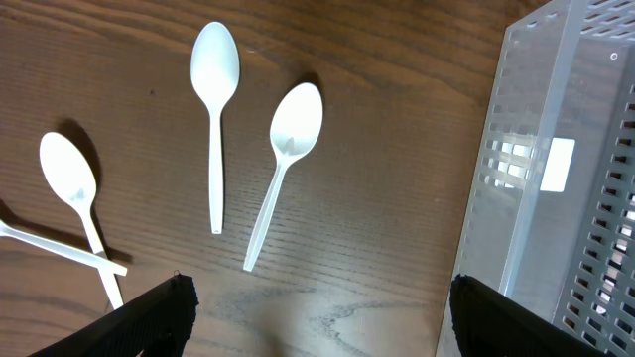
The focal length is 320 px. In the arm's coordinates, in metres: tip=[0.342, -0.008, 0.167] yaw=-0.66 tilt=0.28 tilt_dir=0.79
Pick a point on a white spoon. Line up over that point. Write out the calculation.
White spoon: pixel (69, 177)
Where the gripper would land: (311, 180)
Gap right in the image: about -0.193 m
Gap up in the image: about 0.003 m
Image right, in the arm's axes = (cos(yaw), sin(yaw)) = (cos(-0.66), sin(-0.66)) = (0.790, -0.613)
Image up, in the arm's axes = (-sin(yaw), cos(yaw)) = (0.613, 0.790)
Move = gap right * image right + gap up * image up = -0.193 * (0.790, -0.613) + 0.003 * (0.613, 0.790) = (-0.151, 0.121) m
New position = tip + move = (0.342, -0.008) + (-0.151, 0.121) = (0.191, 0.113) m
Distance to move = sqrt((-0.151)^2 + 0.121^2) = 0.193 m
Already lined up (within 0.02 m)? 0.193 >= 0.02, so no
